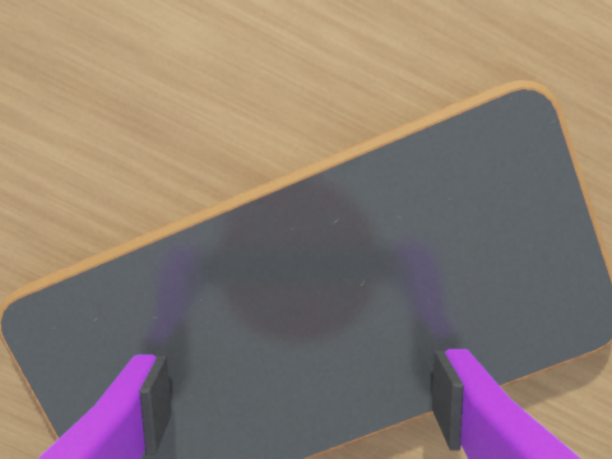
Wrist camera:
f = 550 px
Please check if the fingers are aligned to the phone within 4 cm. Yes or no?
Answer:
yes
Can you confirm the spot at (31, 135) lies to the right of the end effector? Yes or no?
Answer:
no
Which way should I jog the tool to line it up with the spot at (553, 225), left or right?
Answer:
Hmm, right.
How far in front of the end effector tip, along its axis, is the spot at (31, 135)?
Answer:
1.5 cm ahead.
